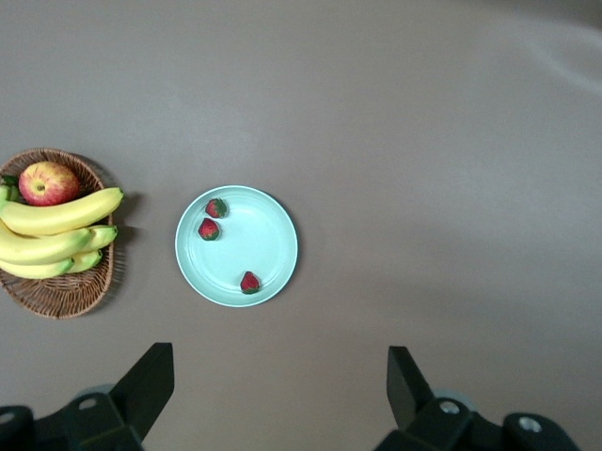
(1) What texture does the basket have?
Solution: Woven wicker
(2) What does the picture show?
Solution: A basket of bananas and an apple sits beside a light turquoise plate holding three strawberries on a plain grey surface, with black gripper parts at the bottom edge.
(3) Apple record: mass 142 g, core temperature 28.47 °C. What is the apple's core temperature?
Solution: The apple's core temperature is 28.47 °C.
(4) From the camera, how far is the red-yellow apple at pixel column 48, row 182, in cm?
Solution: 53.2 centimetres
